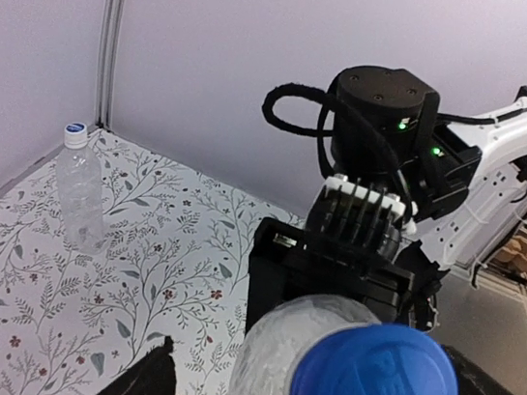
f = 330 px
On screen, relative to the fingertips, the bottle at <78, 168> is higher.
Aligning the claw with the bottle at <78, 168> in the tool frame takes 28.7 cm left and 2.8 cm down.
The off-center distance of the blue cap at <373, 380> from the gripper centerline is 1.2 cm right.
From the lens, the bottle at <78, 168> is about 35.3 cm away.
